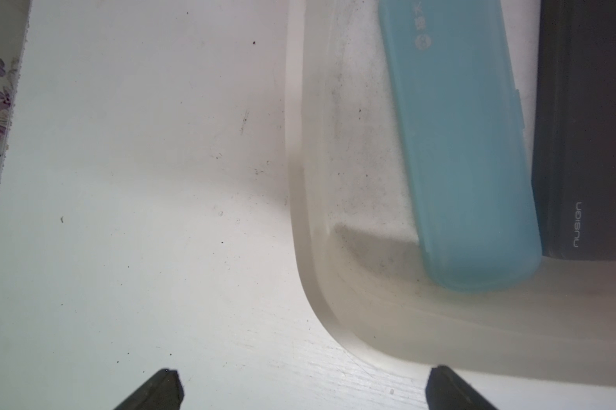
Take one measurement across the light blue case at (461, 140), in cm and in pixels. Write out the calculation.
Actual span ~ 7.8 cm
Opposite edges: (403, 150), (521, 130)
Span in the image = sqrt((521 - 403)**2 + (150 - 130)**2) = 120 px
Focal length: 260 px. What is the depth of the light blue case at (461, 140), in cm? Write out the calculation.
Depth = focal length * actual span / span in the image = 260 * 7.8 / 120 = 16.9 cm
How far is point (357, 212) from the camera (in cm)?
20.2
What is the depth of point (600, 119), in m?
0.172
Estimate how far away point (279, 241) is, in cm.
20.6
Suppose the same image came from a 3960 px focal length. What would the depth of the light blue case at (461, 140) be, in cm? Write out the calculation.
Depth = focal length * actual span / span in the image = 3960 * 7.8 / 120 = 257.4 cm
